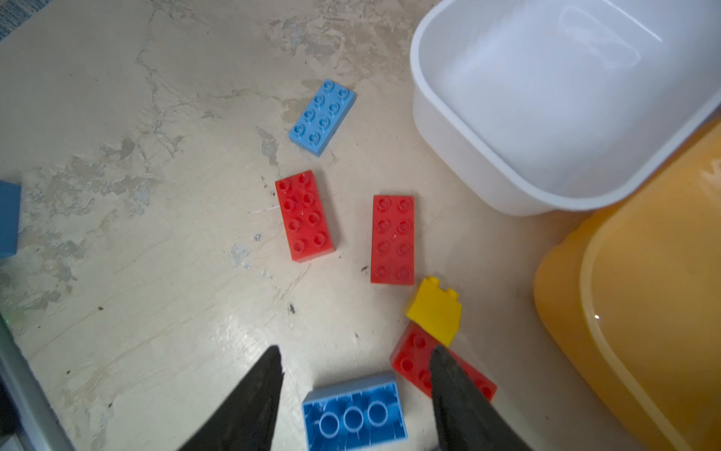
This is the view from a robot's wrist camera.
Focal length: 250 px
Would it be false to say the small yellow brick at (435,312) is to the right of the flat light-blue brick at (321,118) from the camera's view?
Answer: no
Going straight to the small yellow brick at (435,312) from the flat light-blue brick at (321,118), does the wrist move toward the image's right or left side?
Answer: right
